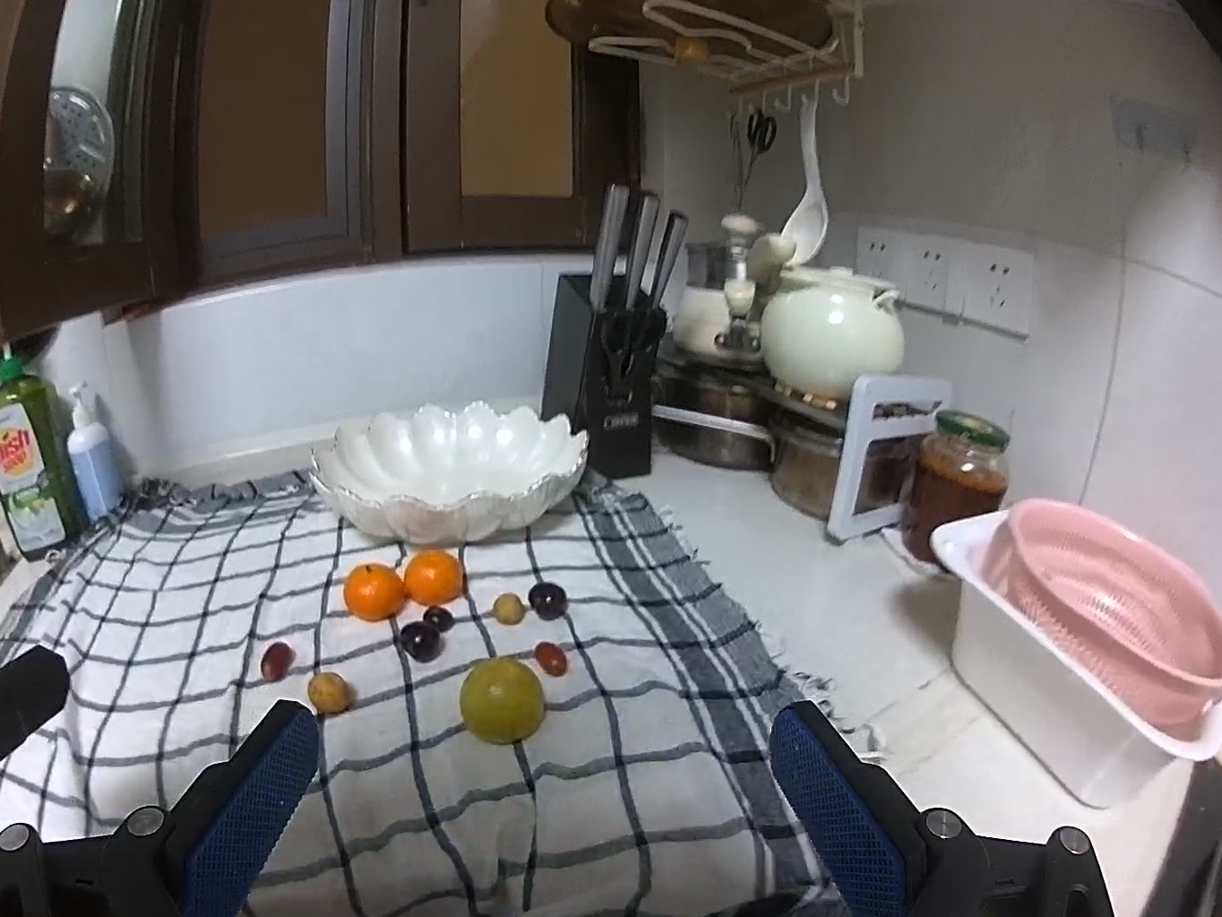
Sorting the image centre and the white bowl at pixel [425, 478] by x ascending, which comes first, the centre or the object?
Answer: the object
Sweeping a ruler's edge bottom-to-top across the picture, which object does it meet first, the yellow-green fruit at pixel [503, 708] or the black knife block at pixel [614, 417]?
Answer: the yellow-green fruit
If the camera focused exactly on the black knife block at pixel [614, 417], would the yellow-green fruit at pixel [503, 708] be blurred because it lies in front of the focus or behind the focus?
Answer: in front of the focus
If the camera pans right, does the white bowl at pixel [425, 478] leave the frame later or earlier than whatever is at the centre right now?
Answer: earlier
